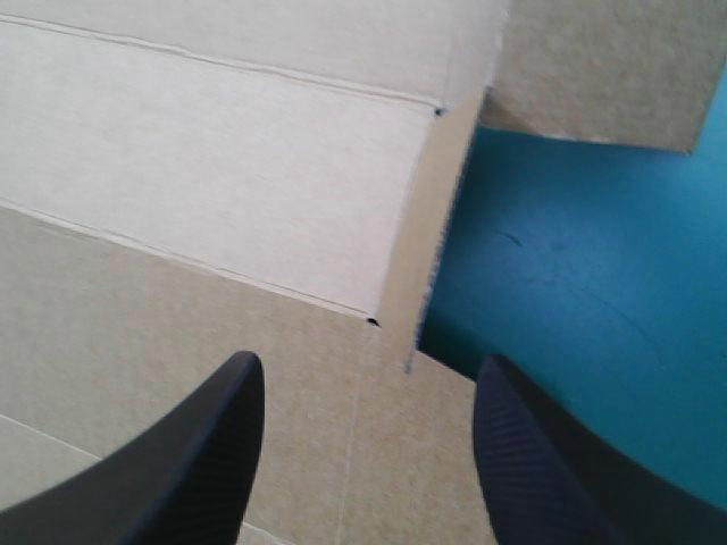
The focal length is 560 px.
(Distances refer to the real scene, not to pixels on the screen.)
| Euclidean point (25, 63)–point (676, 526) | 38.2 centimeters. |
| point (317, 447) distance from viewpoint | 32.0 centimeters. |
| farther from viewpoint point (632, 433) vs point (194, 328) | Point (194, 328). |
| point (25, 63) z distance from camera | 33.2 centimeters. |
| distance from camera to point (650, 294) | 23.5 centimeters. |
